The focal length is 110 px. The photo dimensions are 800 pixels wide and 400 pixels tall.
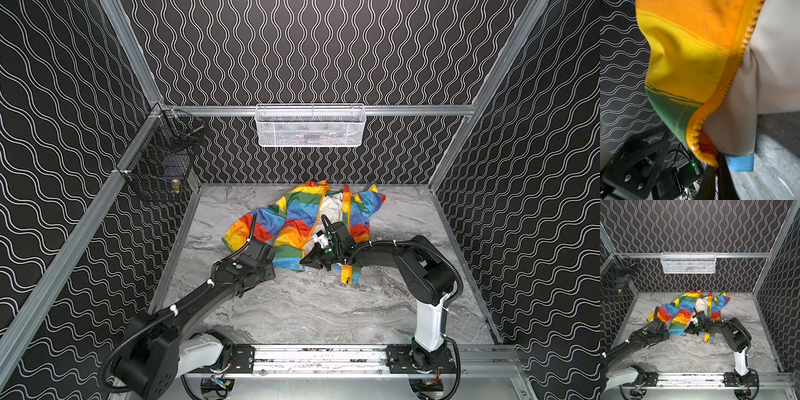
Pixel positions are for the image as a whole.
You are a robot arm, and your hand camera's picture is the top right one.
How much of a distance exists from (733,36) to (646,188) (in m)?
0.214

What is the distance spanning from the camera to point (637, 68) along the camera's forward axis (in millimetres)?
530

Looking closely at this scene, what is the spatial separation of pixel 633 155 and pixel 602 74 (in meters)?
0.453

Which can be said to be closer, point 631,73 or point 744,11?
point 744,11

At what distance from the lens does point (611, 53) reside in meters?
0.485

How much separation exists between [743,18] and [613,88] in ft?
1.927

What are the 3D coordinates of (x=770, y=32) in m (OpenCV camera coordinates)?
(0.040, -0.036, 0.058)

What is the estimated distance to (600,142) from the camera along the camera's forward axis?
19.8 centimetres

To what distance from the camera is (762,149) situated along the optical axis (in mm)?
97

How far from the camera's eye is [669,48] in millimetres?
132

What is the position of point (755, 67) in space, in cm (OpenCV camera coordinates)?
(3.9, -2.1, 7.3)

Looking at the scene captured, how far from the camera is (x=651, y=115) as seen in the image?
24.09 inches

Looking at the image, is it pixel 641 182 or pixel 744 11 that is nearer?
pixel 744 11

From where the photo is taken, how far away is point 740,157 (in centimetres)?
9.7

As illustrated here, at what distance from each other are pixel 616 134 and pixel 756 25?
2.216 feet

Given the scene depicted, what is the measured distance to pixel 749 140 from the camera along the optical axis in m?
0.090

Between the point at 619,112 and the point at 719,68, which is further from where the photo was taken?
the point at 619,112
